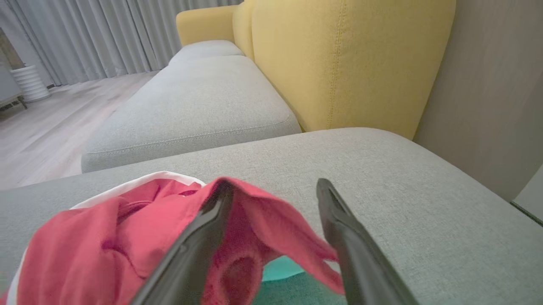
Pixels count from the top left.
- farther from camera (the surface at (311, 76) vs the surface at (300, 136)): the surface at (311, 76)
- range to the surface at (435, 131): 55.5 cm
- distance between the surface at (394, 198) and the surface at (311, 76): 39.9 cm
- depth to the surface at (452, 279): 16.6 cm
- Euclidean distance the surface at (236, 86) to the surface at (300, 136): 40.3 cm
